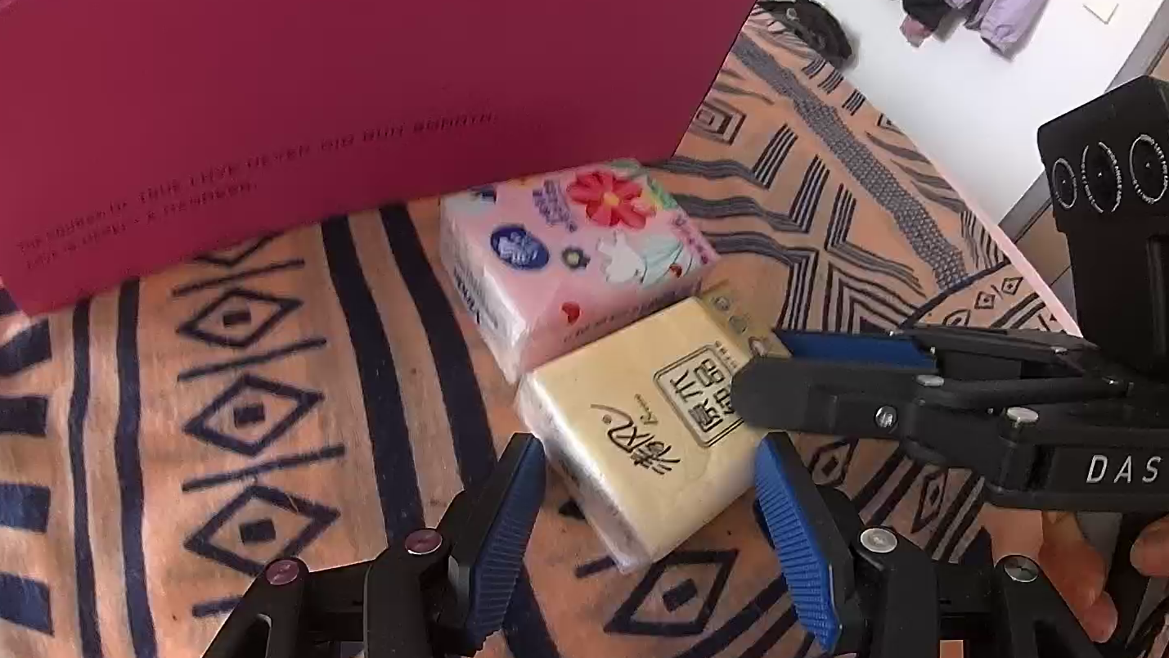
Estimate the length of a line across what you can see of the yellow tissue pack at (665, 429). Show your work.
True size ≈ 5.2 cm
Edge pixels: (605, 336), (720, 513)
Apparent size = √((720 - 605)² + (513 - 336)²) = 211 px
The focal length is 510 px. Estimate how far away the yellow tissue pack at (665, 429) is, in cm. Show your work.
Distance from the camera = focal length · true size / apparent size = 510 · 5.2 / 211 = 12.6 cm
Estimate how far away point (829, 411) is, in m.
0.11
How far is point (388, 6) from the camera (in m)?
0.10
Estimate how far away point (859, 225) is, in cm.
26.3
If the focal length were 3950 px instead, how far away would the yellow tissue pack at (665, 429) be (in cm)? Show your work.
Distance from the camera = focal length · true size / apparent size = 3950 · 5.2 / 211 = 97.3 cm
